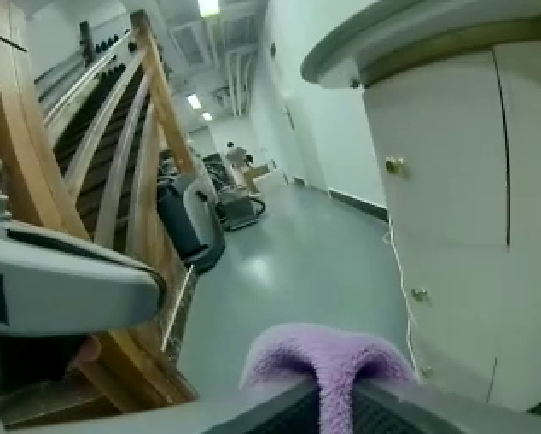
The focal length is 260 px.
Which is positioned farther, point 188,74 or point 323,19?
point 188,74

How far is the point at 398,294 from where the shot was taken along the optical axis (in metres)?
0.905

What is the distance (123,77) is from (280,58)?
1968 mm

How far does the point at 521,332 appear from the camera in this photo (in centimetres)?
24.2

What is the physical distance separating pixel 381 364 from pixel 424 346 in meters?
0.473

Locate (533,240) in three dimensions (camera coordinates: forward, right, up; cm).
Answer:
(20.2, 30.4, -1.9)

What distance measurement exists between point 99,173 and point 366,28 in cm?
218.8

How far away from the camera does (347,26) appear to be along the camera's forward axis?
0.220 meters

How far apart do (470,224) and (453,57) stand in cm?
19.4

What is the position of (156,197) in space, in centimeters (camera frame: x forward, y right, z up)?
(179.5, -79.4, 14.2)

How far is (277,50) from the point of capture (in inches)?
112.48

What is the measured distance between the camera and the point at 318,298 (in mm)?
1140

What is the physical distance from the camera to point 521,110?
0.564ft

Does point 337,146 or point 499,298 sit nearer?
point 499,298

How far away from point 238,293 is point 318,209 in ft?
4.290

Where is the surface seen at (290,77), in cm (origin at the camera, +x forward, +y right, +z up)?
(272.0, 17.5, 154.3)

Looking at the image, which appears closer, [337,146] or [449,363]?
[449,363]

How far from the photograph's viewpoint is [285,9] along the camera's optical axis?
209.6 cm

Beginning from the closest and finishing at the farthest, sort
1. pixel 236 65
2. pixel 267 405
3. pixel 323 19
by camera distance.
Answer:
pixel 267 405 → pixel 323 19 → pixel 236 65

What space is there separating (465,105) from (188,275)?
1737mm

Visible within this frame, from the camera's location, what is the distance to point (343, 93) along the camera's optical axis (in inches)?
63.85

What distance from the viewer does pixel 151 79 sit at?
227.5 centimetres

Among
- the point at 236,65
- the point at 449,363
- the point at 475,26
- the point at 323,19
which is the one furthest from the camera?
the point at 236,65
